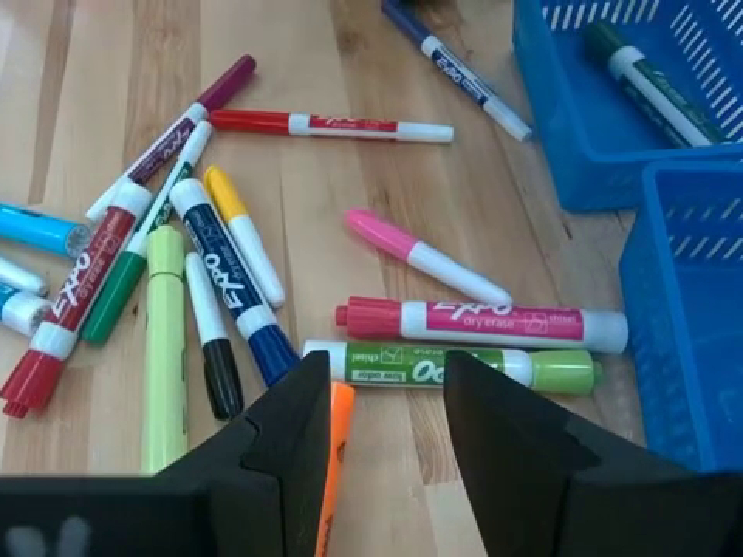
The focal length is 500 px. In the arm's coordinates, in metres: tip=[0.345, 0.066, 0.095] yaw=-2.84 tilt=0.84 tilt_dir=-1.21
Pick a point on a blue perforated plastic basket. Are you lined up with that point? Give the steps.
Blue perforated plastic basket: at (737, 51)
Where the gripper would land if it went straight down: (383, 449)
Gap right in the picture ≈ 0.186 m
Gap up in the picture ≈ 0.188 m
Picture right, in the arm's axes = (cos(yaw), sin(yaw)) = (cos(-2.84), sin(-2.84)) = (-0.955, -0.297)
Picture up, in the arm's axes = (-sin(yaw), cos(yaw)) = (0.297, -0.955)
Move = gap right × picture right + gap up × picture up = 0.186 × (-0.955, -0.297) + 0.188 × (0.297, -0.955) = (-0.122, -0.235) m
Target = tip + move = (0.345, 0.066) + (-0.122, -0.235) = (0.223, -0.169) m
Length of the move = √((-0.122)² + (-0.235)²) = 0.265 m
Lined up (within 0.02 m)? 0.265 ≥ 0.02, so no
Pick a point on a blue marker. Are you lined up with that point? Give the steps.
Blue marker: at (273, 353)
Where the gripper would land if it went straight down: (383, 449)
Gap right in the picture ≈ -0.045 m
Gap up in the picture ≈ 0.036 m
Picture right, in the arm's axes = (cos(yaw), sin(yaw)) = (cos(-2.84), sin(-2.84)) = (-0.955, -0.297)
Picture up, in the arm's axes = (-sin(yaw), cos(yaw)) = (0.297, -0.955)
Move = gap right × picture right + gap up × picture up = -0.045 × (-0.955, -0.297) + 0.036 × (0.297, -0.955) = (0.054, -0.021) m
Target = tip + move = (0.345, 0.066) + (0.054, -0.021) = (0.399, 0.045) m
Length of the move = √(0.054² + (-0.021)²) = 0.058 m
Lined up (within 0.02 m)? 0.058 ≥ 0.02, so no
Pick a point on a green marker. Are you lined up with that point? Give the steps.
Green marker: at (559, 372)
Where the gripper would land if it went straight down: (383, 449)
Gap right in the picture ≈ 0.071 m
Gap up in the picture ≈ 0.026 m
Picture right, in the arm's axes = (cos(yaw), sin(yaw)) = (cos(-2.84), sin(-2.84)) = (-0.955, -0.297)
Picture up, in the arm's axes = (-sin(yaw), cos(yaw)) = (0.297, -0.955)
Move = gap right × picture right + gap up × picture up = 0.071 × (-0.955, -0.297) + 0.026 × (0.297, -0.955) = (-0.060, -0.046) m
Target = tip + move = (0.345, 0.066) + (-0.060, -0.046) = (0.285, 0.020) m
Length of the move = √((-0.060)² + (-0.046)²) = 0.076 m
Lined up (within 0.02 m)? 0.076 ≥ 0.02, so no
